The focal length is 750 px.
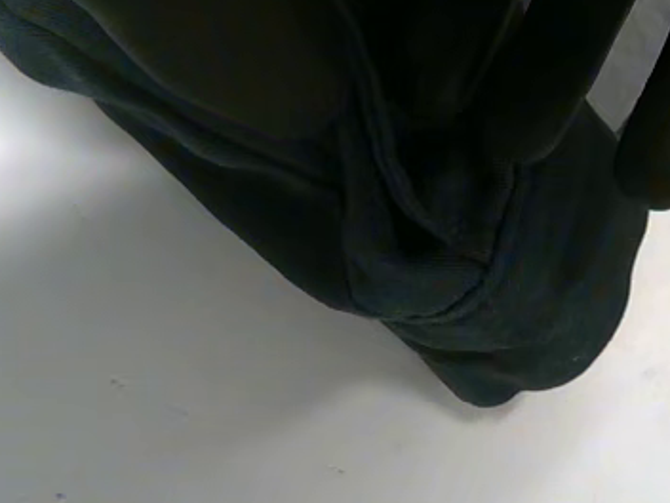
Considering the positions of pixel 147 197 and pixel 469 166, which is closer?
pixel 469 166

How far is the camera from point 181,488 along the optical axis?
15.2cm

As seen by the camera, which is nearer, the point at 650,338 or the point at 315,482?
the point at 315,482

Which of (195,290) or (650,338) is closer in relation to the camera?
(195,290)

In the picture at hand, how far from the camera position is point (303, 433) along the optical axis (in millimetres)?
164

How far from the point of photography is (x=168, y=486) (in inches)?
5.97

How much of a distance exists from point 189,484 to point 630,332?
12.5 cm

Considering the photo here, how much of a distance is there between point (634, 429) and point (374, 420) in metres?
0.07

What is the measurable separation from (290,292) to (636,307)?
0.10 m

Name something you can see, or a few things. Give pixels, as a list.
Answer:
- shorts (490, 267)

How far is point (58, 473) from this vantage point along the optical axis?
14.6 centimetres

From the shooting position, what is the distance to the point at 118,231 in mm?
166

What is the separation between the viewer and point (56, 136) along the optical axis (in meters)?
0.17

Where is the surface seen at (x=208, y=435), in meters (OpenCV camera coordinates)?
(-0.025, 0.036, 0.157)

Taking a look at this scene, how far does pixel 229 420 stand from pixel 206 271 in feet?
0.10

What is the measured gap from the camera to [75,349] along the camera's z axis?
155 millimetres

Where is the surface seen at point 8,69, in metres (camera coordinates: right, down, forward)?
(-0.071, -0.040, 0.171)

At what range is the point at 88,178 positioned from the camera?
0.17 metres
